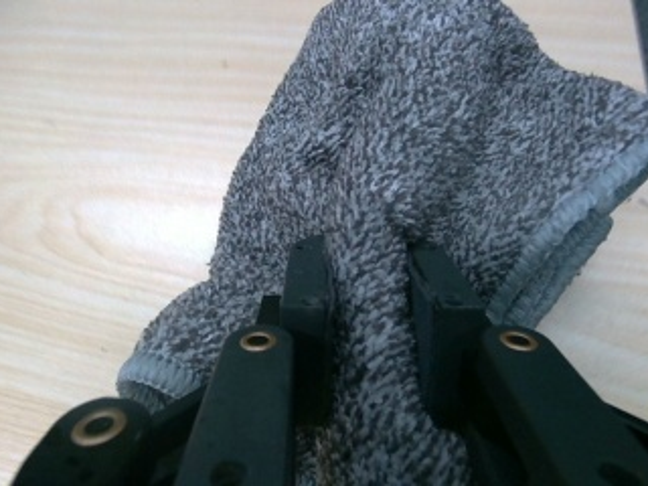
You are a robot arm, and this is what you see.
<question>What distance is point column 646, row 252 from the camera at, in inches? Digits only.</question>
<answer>5.5</answer>
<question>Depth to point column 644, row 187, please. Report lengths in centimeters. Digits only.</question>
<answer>15.3</answer>
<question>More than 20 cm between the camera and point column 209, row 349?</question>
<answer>No</answer>
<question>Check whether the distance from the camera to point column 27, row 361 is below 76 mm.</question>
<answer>No</answer>
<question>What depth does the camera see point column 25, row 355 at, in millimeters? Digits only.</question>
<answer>145</answer>
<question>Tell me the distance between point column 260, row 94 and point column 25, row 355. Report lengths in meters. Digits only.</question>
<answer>0.136</answer>
